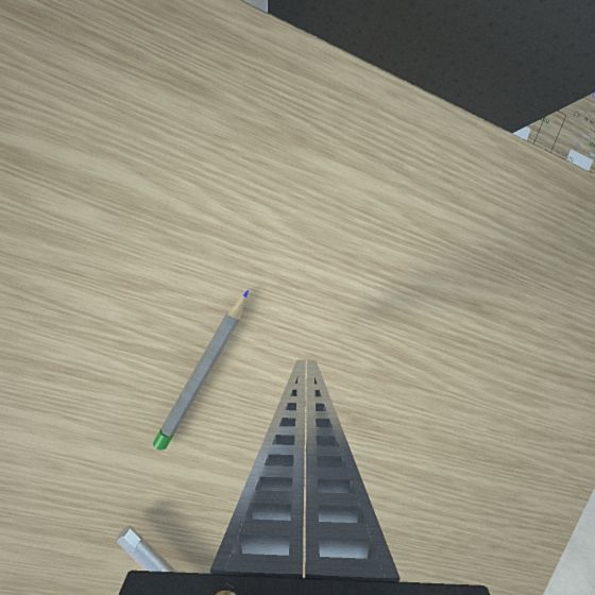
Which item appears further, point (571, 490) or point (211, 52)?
point (571, 490)

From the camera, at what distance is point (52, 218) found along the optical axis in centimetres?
14.7

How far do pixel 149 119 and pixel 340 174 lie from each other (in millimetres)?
102

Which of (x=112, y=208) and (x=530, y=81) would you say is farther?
(x=530, y=81)

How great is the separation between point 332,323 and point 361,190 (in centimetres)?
7.8

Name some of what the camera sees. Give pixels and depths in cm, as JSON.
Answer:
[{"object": "pencil", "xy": [199, 375], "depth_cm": 15.9}]

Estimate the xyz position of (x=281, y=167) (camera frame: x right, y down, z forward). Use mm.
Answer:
(-9, -71, 156)

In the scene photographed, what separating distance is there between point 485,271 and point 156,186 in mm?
196

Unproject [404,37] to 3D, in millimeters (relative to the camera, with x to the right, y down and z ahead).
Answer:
(128, -310, 344)

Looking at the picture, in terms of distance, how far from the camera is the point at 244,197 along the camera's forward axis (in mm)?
156

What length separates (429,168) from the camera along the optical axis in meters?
0.166

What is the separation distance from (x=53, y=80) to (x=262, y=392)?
0.191 meters

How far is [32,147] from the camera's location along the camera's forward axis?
0.464 feet

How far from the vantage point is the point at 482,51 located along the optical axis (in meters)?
0.327

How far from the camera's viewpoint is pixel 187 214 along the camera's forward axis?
6.07 inches

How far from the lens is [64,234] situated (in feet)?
0.487

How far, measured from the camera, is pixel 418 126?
0.162 meters

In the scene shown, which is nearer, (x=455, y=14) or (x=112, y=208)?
(x=112, y=208)
